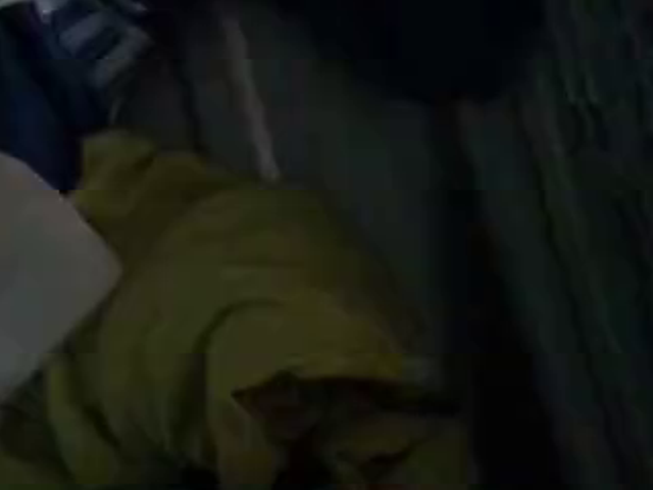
Estimate how far from the lens pixel column 252, row 54 is. Tell me briefly.
Answer:
The camera is separated from pixel column 252, row 54 by 0.242 metres.
Can you tell how far pixel column 458, row 350 is from the camera? Tell me briefly.
Answer:
From the lens, pixel column 458, row 350 is about 0.235 metres away.
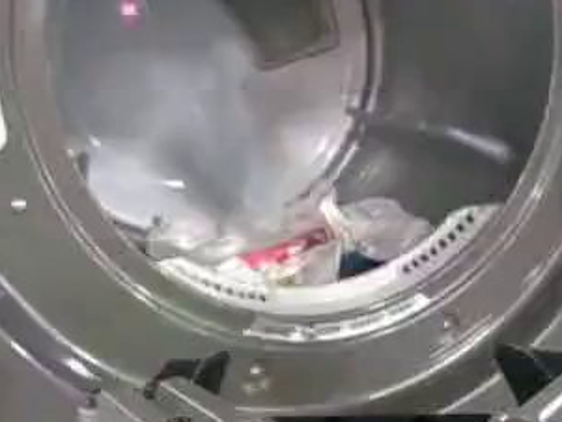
Estimate how far from the lens pixel column 281, row 135 is. Tell me briefly.
Answer:
The camera is separated from pixel column 281, row 135 by 0.220 metres.
Can you tell how far pixel column 247, row 155 is from the camera? Tell me briefly.
Answer:
From the lens, pixel column 247, row 155 is about 0.219 metres away.
